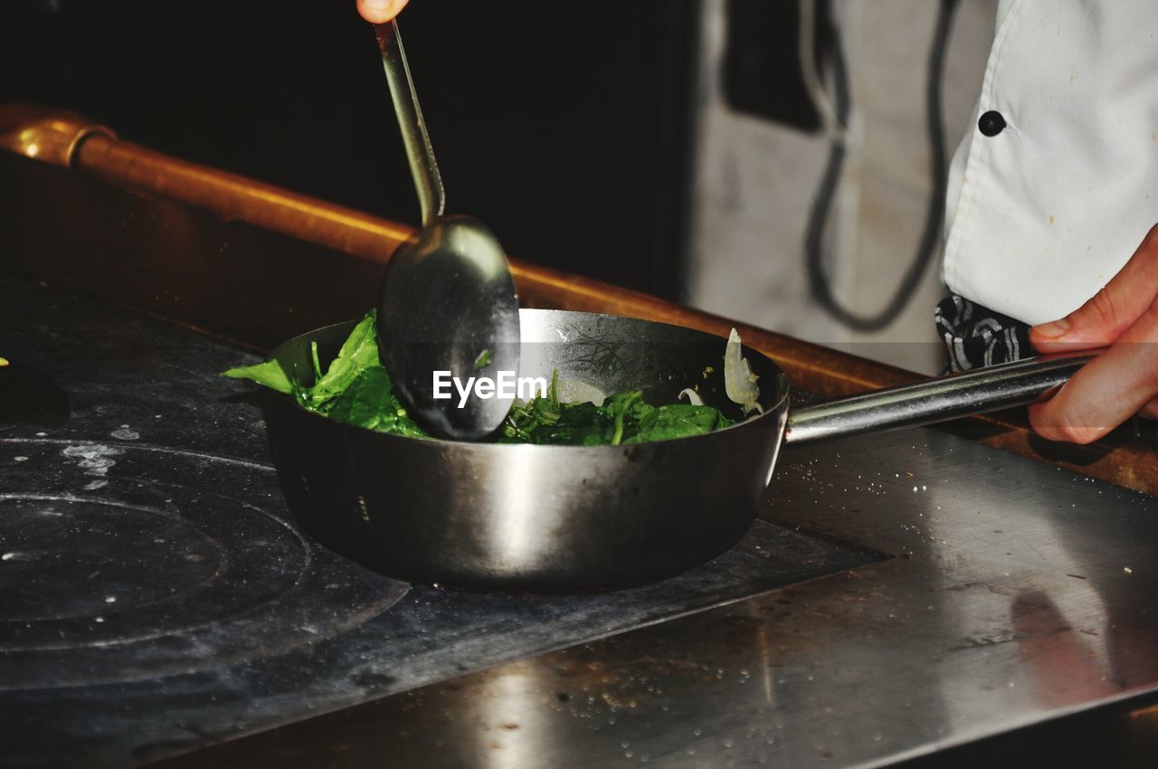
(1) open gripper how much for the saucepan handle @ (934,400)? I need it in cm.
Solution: approximately 2 centimetres
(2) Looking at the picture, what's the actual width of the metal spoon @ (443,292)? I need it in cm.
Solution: approximately 6 centimetres
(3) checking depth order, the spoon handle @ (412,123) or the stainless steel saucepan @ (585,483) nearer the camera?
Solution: the stainless steel saucepan
